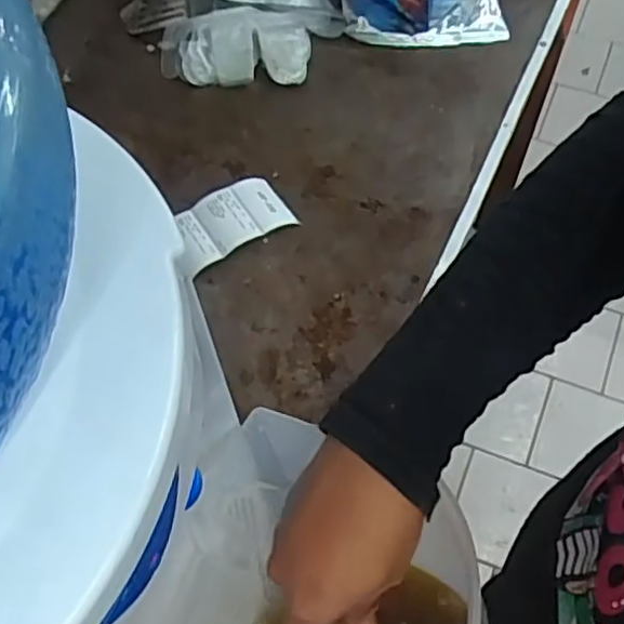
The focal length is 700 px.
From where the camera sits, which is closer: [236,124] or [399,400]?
[399,400]

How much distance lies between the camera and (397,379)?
311 mm

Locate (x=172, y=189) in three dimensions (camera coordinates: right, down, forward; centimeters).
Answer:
(-13.0, -11.3, 66.6)

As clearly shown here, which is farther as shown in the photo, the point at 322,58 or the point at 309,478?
the point at 322,58

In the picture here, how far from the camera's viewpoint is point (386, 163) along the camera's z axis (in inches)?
26.66

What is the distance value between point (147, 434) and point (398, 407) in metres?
0.118

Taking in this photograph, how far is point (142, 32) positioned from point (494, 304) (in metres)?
0.592

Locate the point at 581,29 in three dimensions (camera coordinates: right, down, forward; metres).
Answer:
(0.661, -0.688, 1.721)

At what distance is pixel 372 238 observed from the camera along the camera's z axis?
2.082ft

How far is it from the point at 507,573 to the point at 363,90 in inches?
18.95

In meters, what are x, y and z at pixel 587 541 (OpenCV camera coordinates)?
(0.136, 0.114, 0.335)

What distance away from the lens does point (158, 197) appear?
27.8 cm

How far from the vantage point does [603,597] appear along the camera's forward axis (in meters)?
0.250

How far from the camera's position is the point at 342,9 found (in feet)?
2.499

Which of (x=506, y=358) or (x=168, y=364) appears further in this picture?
(x=506, y=358)

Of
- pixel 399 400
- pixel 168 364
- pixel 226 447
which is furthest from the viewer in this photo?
pixel 226 447

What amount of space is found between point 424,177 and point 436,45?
17.6 cm

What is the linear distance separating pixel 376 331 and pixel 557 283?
0.265 metres

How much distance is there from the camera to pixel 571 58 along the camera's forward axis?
1.723 meters

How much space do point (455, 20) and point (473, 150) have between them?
0.543 ft

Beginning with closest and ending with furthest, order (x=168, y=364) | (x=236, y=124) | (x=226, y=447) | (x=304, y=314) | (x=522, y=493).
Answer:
(x=168, y=364) → (x=226, y=447) → (x=304, y=314) → (x=236, y=124) → (x=522, y=493)

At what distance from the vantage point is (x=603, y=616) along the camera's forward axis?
0.807 ft

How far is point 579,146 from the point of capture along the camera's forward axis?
347mm
